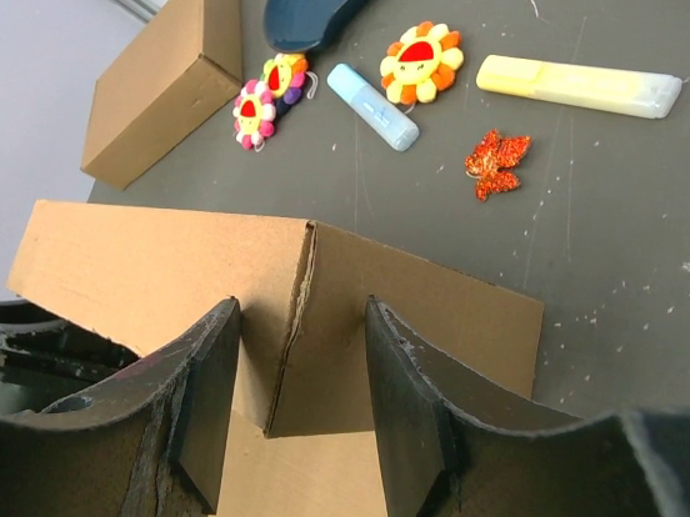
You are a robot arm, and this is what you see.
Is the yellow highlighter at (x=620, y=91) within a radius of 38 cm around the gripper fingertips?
Yes
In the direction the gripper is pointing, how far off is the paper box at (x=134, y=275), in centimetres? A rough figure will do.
4 cm
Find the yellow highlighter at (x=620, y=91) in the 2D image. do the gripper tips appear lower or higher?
Lower
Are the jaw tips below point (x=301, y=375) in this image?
No
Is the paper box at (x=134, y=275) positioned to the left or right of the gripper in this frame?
Left
